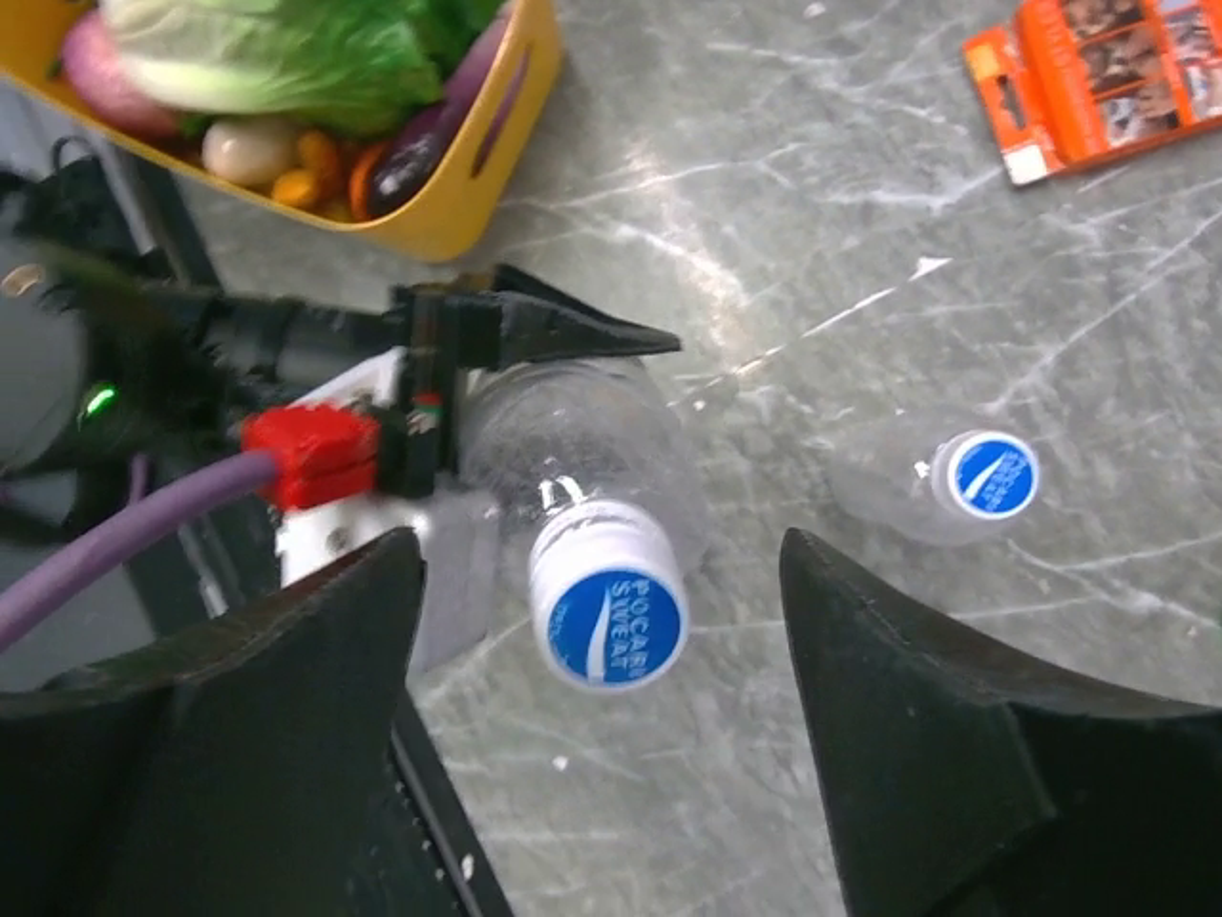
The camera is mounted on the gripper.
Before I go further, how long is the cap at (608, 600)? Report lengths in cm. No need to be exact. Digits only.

4

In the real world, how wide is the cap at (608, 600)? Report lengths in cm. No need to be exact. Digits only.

3

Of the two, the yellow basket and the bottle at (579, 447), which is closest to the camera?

bottle

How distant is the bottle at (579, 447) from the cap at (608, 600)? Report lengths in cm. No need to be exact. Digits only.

6

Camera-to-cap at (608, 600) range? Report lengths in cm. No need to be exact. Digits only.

13

